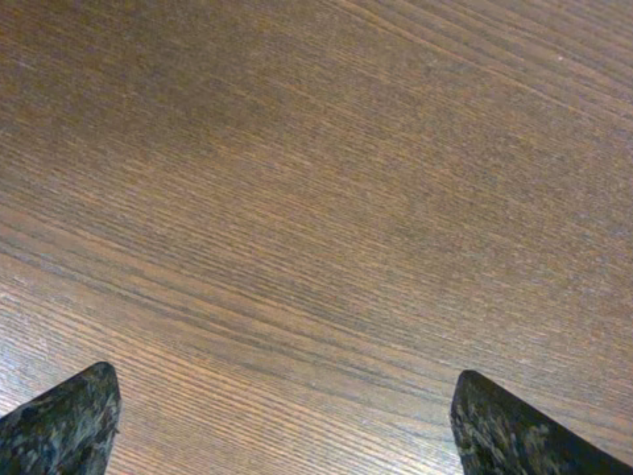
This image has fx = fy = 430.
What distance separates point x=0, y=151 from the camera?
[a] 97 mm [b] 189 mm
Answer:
[b]
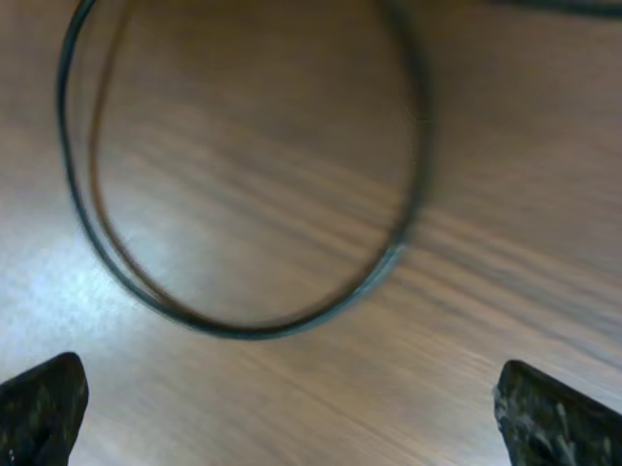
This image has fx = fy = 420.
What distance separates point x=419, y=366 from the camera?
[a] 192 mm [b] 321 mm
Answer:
[a]
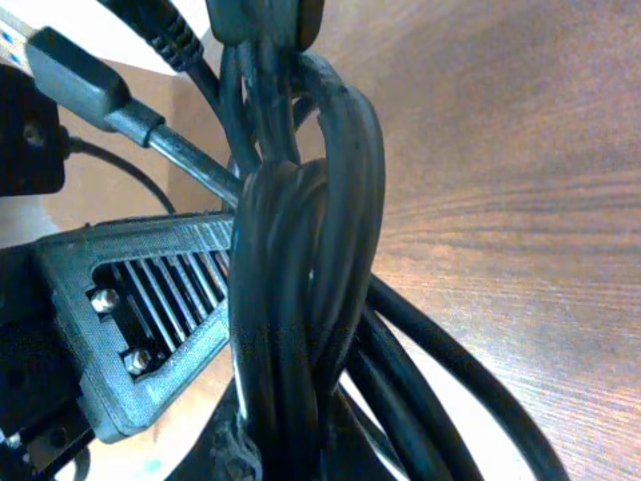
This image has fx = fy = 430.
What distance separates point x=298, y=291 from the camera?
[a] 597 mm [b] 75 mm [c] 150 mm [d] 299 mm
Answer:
[b]
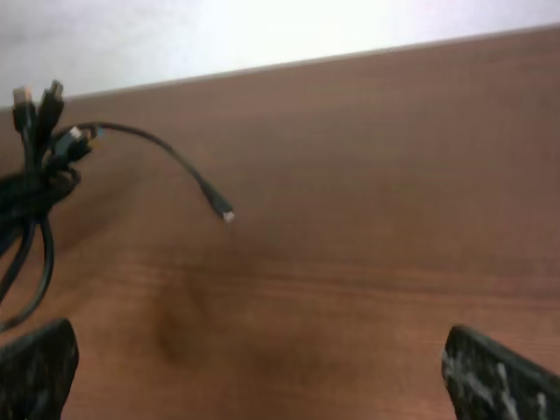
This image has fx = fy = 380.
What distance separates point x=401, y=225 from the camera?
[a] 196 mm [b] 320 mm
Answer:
[b]
